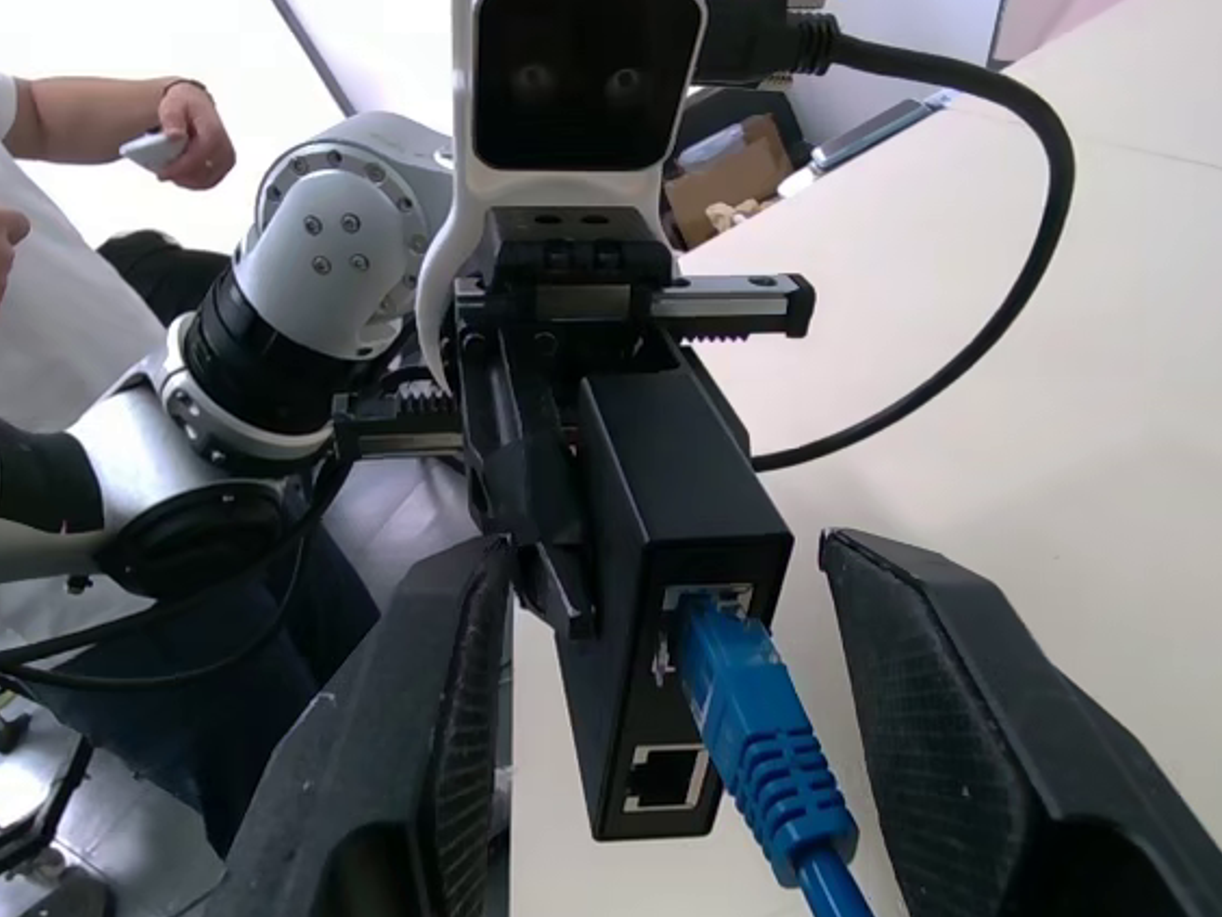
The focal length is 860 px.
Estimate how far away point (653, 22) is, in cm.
13.4
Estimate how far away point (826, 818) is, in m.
0.080
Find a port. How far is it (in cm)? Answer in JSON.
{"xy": [666, 781], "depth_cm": 12.1}
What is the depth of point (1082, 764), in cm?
6.0
